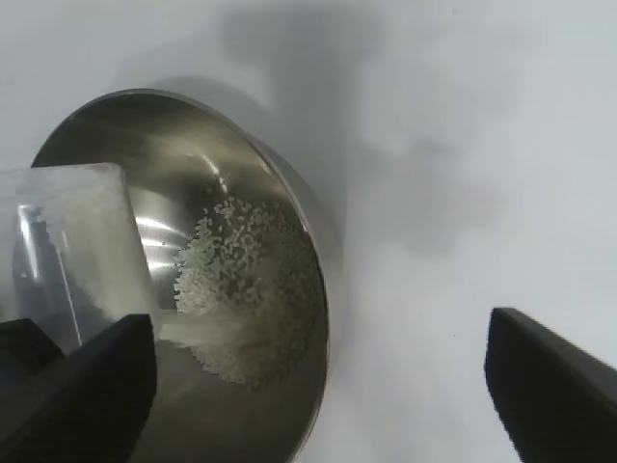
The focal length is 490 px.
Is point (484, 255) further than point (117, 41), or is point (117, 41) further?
point (117, 41)

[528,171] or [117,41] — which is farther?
[117,41]

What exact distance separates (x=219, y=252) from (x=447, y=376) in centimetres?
15.2

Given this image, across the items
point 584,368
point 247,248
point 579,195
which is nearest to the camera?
point 584,368

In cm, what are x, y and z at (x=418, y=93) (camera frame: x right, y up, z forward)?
(5.6, 6.7, 26.2)

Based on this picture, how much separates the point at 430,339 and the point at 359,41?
0.17m

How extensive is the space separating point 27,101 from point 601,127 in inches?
15.06

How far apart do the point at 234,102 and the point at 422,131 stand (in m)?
0.12

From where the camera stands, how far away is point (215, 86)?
312 millimetres

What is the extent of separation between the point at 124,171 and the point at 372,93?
15.0cm

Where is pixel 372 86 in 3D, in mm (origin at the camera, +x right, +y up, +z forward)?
(33, 73, 272)

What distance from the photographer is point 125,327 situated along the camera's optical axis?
0.11m

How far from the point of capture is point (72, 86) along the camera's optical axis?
36.0 centimetres

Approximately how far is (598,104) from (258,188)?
0.591ft

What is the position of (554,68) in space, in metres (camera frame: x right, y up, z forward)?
(0.115, 0.072, 0.236)

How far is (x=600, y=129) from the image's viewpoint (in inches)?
9.03

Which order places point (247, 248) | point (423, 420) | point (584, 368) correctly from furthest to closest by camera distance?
point (247, 248)
point (423, 420)
point (584, 368)

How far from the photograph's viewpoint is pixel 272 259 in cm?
29.5

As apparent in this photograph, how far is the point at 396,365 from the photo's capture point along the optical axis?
27.1 cm

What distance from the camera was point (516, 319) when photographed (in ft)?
0.36

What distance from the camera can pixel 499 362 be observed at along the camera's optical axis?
114 millimetres

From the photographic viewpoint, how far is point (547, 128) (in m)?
0.24
